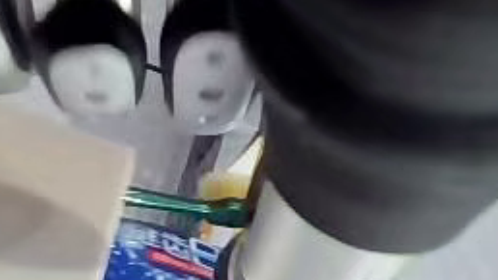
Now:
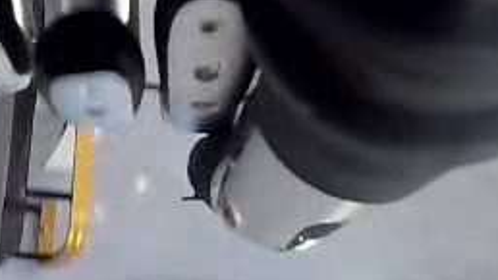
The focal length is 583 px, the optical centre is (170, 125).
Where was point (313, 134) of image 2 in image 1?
on the gripper
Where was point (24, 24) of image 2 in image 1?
on the gripper
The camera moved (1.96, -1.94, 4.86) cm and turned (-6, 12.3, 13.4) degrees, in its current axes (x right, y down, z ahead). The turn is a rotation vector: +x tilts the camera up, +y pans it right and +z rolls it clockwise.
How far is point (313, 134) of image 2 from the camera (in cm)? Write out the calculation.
Match in image 1: it moves with the camera, so can't triangulate
Depth ≈ 7.6 cm
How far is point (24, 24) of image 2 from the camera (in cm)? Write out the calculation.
Match in image 1: it moves with the camera, so can't triangulate
Depth ≈ 12.3 cm
